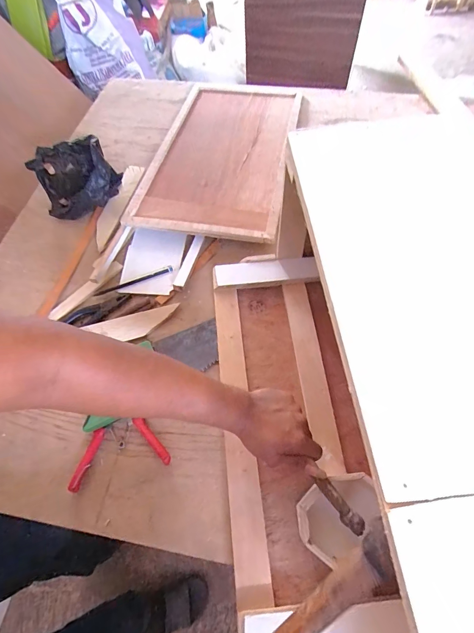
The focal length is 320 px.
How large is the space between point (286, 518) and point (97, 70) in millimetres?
2079

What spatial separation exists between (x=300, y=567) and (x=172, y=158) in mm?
832

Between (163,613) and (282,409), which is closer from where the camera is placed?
(282,409)

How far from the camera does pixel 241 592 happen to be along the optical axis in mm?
421

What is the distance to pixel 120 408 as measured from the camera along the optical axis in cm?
34.4

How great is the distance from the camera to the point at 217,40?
189.5 centimetres

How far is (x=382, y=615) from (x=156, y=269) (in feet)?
2.105

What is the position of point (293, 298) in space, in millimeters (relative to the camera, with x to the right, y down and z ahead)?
(107, -35, 598)

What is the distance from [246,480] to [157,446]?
14.9 centimetres

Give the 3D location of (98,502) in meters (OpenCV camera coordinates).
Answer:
(-0.208, 0.280, 0.481)

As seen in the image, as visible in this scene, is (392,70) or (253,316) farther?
(392,70)

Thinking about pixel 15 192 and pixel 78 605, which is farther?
pixel 15 192

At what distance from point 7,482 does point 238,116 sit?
37.24 inches

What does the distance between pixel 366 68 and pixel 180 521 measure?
2.491 metres

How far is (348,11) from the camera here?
3.692ft

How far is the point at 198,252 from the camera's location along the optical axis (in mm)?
678

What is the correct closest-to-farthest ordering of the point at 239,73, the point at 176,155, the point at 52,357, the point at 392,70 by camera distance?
the point at 52,357, the point at 176,155, the point at 239,73, the point at 392,70

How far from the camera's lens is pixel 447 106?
832 millimetres

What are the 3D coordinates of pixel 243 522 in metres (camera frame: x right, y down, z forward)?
(0.010, 0.296, 0.459)

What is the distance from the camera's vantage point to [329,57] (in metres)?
1.235

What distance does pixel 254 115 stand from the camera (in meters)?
0.875

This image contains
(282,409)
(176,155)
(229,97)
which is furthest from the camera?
(229,97)

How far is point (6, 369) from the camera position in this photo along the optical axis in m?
0.255
